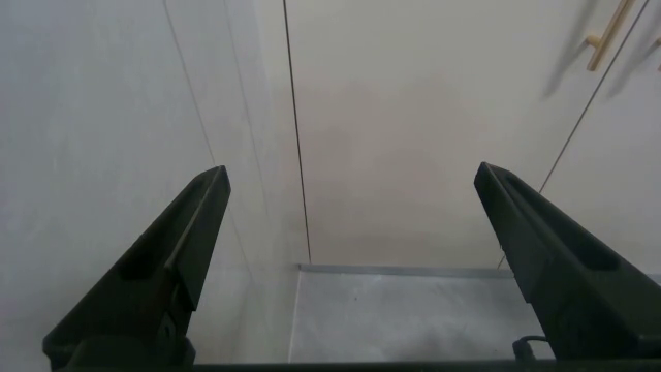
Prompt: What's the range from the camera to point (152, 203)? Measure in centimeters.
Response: 19.6 cm.

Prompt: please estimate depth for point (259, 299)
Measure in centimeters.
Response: 44.7 cm.

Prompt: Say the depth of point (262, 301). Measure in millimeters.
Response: 459 mm.

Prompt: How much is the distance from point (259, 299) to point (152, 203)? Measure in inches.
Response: Somewhere around 11.2 in.

